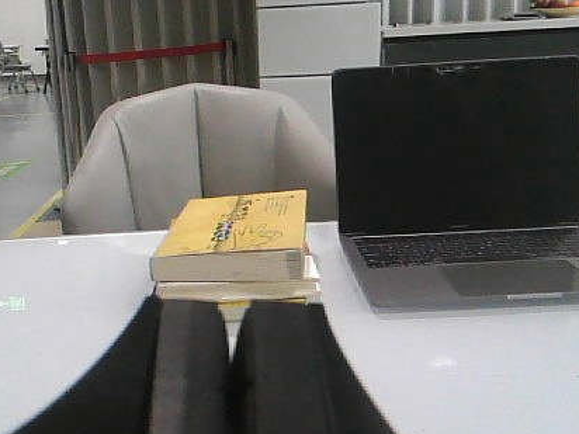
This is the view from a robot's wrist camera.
Prompt: Given the point at column 181, row 202 and the point at column 94, row 329, return the one farther from the camera.
Response: point at column 181, row 202

Prompt: At what distance from the camera does the point at column 333, row 190 appear? (in centimetres) Just the number.
Response: 110

Prompt: Give me the depth of the point at column 108, row 356. (in centimetres) Just the number.
Response: 10

Prompt: Need depth of the point at column 224, row 339 from the camera. (in centimetres) Just the number.
Response: 11

Prompt: how far away is the point at column 73, row 180 from the camera in this shot
(in centimetres) Just the number.
Response: 107

Prompt: Give the depth of the point at column 56, row 417 relative to the camera. (in centimetres) Just the number.
Response: 8

Prompt: How far is the point at column 224, row 339 away from the point at column 181, row 202? (in centimetres) Just the number.
Response: 109

